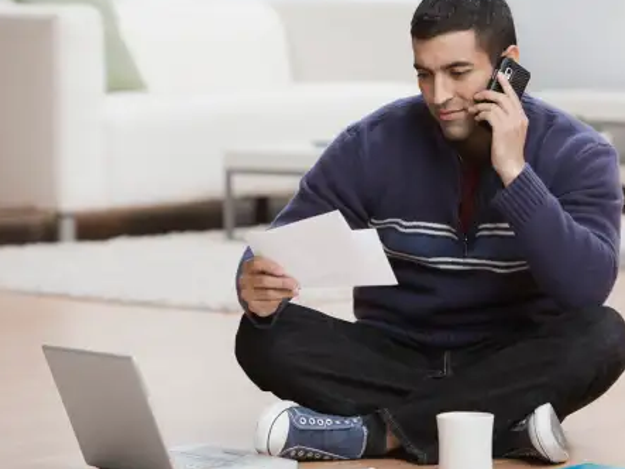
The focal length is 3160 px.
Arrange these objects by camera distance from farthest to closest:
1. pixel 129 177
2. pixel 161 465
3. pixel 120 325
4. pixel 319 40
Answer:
pixel 319 40 > pixel 129 177 > pixel 120 325 > pixel 161 465

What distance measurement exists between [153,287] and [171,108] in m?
2.19

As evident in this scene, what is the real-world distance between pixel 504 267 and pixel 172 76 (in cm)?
646

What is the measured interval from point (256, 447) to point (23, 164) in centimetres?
524

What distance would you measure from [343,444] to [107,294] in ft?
10.9

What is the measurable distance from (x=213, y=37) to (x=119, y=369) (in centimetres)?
722

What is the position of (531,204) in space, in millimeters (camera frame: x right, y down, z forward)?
(304, -42, 4386)

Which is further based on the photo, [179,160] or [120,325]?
[179,160]

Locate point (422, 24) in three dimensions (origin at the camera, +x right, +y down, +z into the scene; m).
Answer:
(0.16, -0.30, 4.52)

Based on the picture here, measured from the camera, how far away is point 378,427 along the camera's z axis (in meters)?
4.67

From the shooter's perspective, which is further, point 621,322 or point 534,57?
point 534,57

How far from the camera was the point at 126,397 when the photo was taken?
169 inches

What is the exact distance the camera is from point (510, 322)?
4.76 m

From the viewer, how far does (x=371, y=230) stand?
436 centimetres

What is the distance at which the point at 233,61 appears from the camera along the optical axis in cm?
1149

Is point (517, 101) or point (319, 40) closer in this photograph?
point (517, 101)

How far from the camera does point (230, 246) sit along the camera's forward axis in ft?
31.7

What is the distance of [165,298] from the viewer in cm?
775

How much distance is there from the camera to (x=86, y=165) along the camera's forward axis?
32.0 feet

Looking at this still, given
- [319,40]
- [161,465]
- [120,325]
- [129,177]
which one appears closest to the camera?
[161,465]

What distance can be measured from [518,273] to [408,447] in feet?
1.04

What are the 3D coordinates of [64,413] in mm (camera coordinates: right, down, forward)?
(-415, 298, 5289)

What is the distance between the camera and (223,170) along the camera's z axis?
33.8 ft
